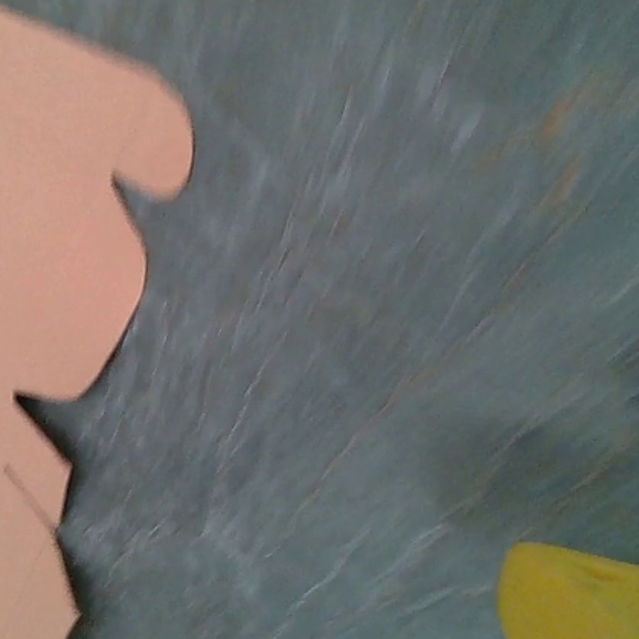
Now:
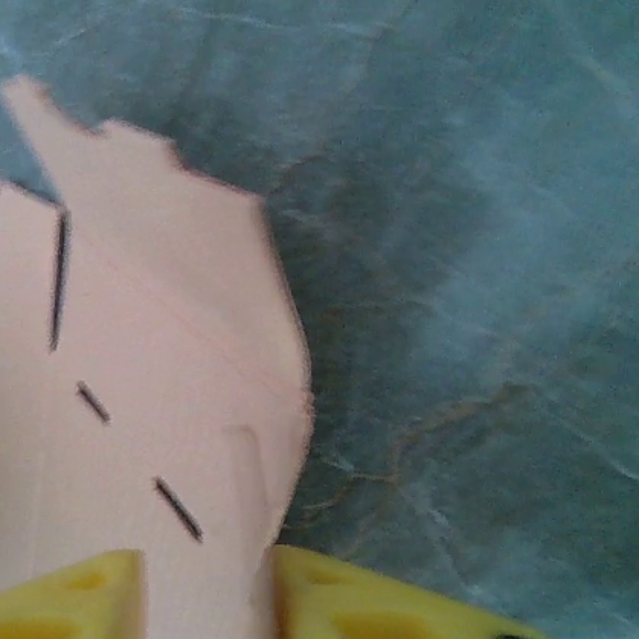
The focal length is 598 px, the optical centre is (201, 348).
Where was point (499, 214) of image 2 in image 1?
out of view
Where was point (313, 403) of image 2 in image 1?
out of view
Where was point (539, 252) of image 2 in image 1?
out of view
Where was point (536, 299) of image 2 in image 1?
out of view
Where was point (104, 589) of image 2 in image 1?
on the gripper
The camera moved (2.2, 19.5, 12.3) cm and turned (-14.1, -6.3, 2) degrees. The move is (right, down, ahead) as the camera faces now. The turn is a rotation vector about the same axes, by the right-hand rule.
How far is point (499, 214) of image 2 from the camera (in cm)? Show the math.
In image 1: out of view, so can't triangulate
Estimated depth ≈ 9.0 cm
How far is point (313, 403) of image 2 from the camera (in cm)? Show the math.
In image 1: out of view, so can't triangulate
Estimated depth ≈ 12.1 cm
